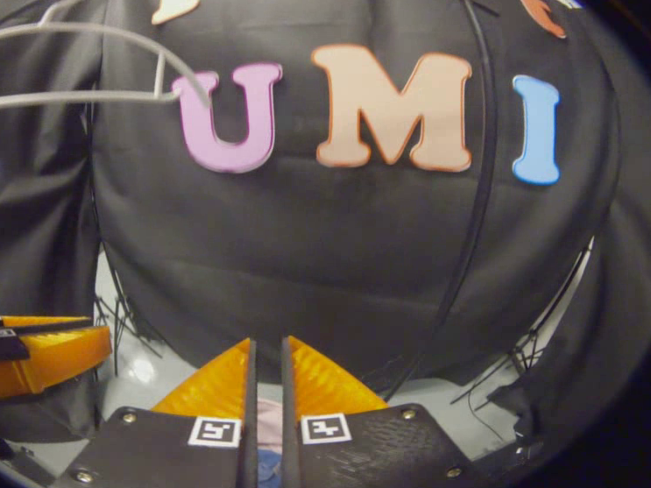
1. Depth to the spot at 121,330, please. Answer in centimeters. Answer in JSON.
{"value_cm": 90.1}
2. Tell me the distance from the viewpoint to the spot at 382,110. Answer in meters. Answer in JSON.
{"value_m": 0.521}
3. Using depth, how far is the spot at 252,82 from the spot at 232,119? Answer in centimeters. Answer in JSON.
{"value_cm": 11.4}
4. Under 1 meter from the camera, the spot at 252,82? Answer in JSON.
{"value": true}
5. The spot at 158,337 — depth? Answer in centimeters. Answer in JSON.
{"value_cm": 99.6}
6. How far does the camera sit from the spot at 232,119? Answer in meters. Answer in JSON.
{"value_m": 0.568}
